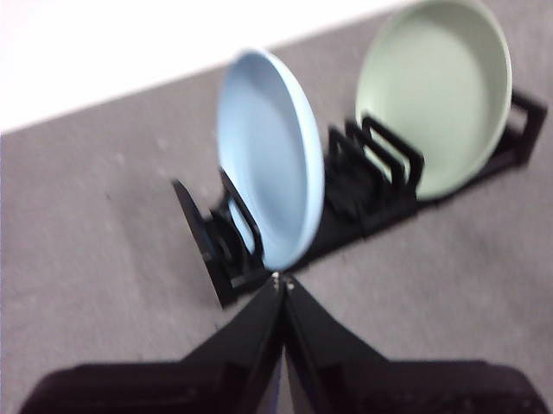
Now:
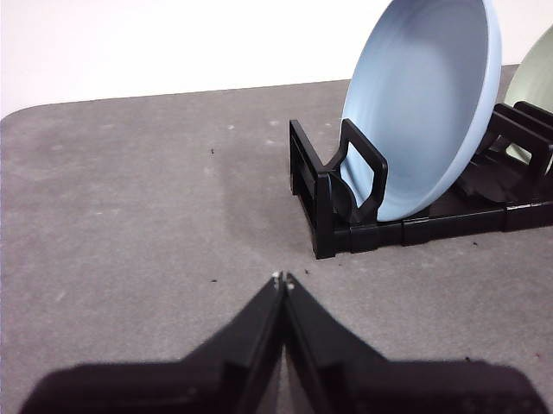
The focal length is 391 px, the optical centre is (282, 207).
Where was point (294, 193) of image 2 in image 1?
[194, 239]
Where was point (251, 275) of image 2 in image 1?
[170, 342]
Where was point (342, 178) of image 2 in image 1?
[230, 219]
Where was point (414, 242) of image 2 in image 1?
[298, 270]
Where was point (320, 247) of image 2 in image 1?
[222, 300]
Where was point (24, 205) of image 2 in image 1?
out of view
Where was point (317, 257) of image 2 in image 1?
[223, 309]
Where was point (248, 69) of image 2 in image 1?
[122, 75]
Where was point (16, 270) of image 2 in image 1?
out of view
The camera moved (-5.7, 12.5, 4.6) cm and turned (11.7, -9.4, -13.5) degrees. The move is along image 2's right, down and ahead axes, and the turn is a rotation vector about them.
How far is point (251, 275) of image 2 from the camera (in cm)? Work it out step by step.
Match in image 1: (170, 342)
Lens distortion: small
With the camera's turn undone = (170, 342) rotated by (-11.7, 9.4, 13.5) degrees = (191, 406)
Shift in y = 406 - 275 = 131 px
Pixels from centre = 406 - 207 = 199 px
Depth = (focal length * move down - pixels from centre * move ahead) / shift = (391 * 12.5 - 199 * 4.6) / 131 = (4887.5 - 915.4) / 131 = 3972.1 / 131 = 30.3 cm
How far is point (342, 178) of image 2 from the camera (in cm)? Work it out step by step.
Match in image 1: (230, 219)
Lens distortion: small
With the camera's turn undone = (230, 219) rotated by (-11.7, 9.4, 13.5) degrees = (283, 294)
Shift in y = 294 - 178 = 116 px
Pixels from centre = 294 - 207 = 87 px
Depth = (focal length * move down - pixels from centre * move ahead) / shift = (391 * 12.5 - 87 * 4.6) / 116 = (4887.5 - 400.2) / 116 = 4487.3 / 116 = 38.7 cm
